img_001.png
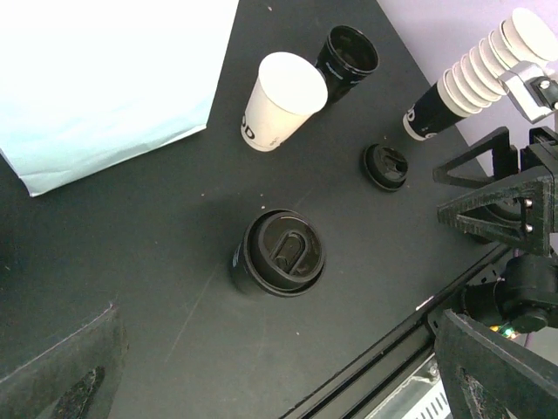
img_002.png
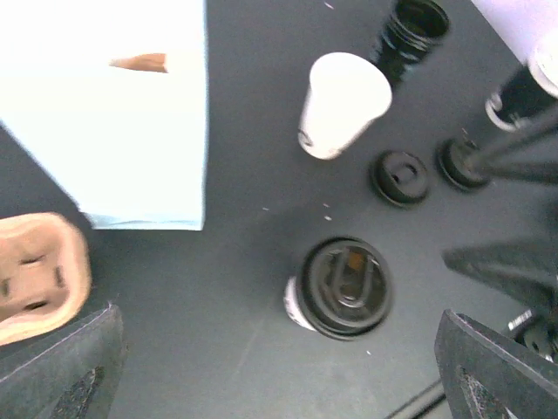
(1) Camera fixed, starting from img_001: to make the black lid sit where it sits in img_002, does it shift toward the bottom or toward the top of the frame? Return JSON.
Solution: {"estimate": "toward the bottom"}
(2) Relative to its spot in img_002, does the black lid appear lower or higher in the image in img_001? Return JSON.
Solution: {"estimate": "higher"}
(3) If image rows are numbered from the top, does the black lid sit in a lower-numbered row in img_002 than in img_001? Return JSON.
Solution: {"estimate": "no"}
